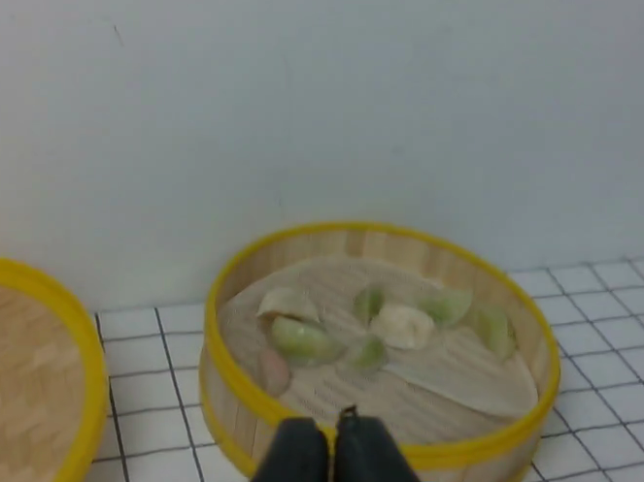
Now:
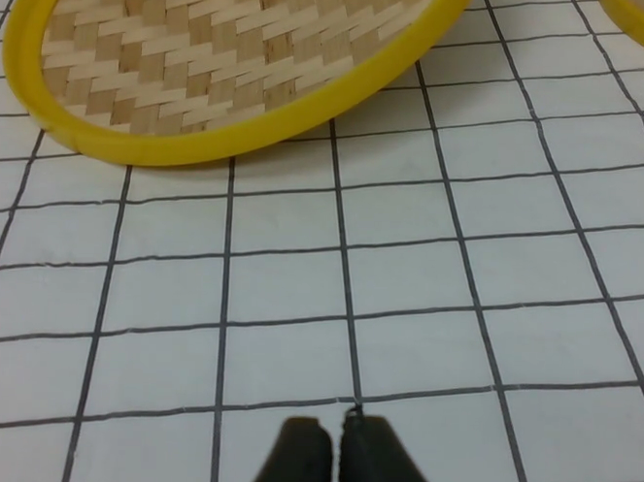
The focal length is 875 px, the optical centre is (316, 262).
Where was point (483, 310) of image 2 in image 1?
out of view
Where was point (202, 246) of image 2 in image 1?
out of view
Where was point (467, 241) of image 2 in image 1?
out of view
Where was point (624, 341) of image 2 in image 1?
out of view
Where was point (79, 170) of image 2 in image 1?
out of view
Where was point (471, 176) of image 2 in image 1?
out of view
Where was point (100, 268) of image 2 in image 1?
out of view
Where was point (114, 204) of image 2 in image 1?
out of view
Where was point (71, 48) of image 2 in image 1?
out of view
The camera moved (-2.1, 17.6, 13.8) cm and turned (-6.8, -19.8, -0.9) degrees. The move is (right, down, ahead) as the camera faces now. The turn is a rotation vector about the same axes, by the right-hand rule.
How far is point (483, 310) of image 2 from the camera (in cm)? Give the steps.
Match in image 1: out of view, so can't triangulate
Depth ≈ 32.3 cm
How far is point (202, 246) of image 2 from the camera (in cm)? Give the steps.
Match in image 1: out of view, so can't triangulate
Depth ≈ 36.0 cm
